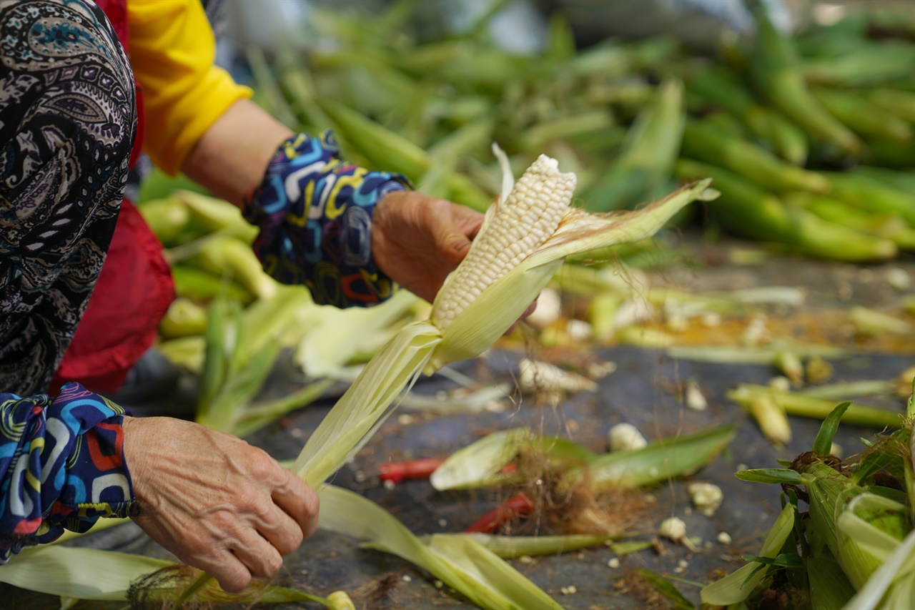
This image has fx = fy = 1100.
1. width check, the blue patterned sleeve near 321,221 vs 50mm: is it wider
Answer yes or no.
Yes
2. Give me the direct distance from the corn husk near 470,325 to the blue patterned sleeve near 321,221.
roughly 130mm
3. In this picture, how far from the camera is the blue patterned sleeve near 321,221?
The blue patterned sleeve near 321,221 sits about 654mm away.
4. How long is the corn husk near 470,325, measured along its longest visible side?
I'd put the corn husk near 470,325 at 265mm.
